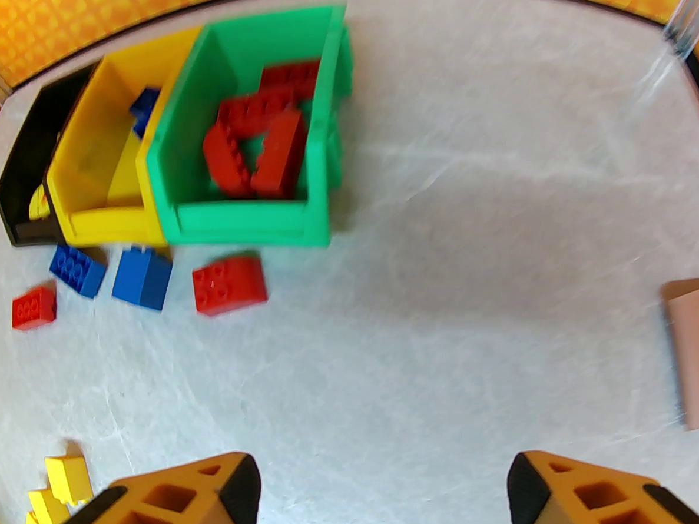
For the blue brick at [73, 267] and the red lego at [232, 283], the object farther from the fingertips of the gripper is the blue brick.
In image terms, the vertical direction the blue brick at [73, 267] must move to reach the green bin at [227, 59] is up.
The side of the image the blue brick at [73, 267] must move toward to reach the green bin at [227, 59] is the right.
